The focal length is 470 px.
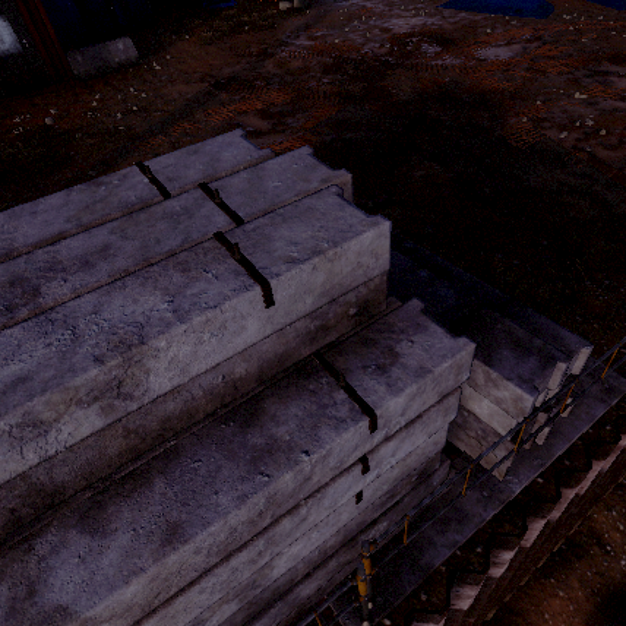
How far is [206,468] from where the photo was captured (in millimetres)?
2636

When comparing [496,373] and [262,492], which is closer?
[262,492]

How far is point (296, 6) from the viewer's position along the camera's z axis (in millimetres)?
18302

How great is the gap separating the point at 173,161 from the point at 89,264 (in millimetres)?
1191

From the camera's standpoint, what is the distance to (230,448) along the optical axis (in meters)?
2.70

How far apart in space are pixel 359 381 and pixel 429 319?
70cm

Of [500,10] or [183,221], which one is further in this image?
[500,10]

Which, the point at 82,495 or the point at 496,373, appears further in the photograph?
the point at 496,373

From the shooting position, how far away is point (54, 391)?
2.15m

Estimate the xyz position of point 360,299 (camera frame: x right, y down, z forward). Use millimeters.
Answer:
(320, -97, 3061)

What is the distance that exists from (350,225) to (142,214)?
1.37 meters

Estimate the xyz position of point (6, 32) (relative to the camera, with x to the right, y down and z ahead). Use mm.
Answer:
(-8007, -7384, 12569)

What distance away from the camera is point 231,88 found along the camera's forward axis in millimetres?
12704

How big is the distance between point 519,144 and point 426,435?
26.2 ft

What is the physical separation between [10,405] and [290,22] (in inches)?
724

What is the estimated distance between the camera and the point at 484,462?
4649mm

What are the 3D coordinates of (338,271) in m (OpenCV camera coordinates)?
(0.16, -0.25, 2.75)

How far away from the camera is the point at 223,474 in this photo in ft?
8.53

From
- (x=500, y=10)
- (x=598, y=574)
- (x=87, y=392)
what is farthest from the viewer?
(x=500, y=10)

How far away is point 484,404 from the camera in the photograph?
411 cm

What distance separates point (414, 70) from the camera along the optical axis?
41.1 feet

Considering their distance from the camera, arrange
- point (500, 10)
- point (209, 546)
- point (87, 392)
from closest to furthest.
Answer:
point (87, 392)
point (209, 546)
point (500, 10)

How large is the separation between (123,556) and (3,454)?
740mm
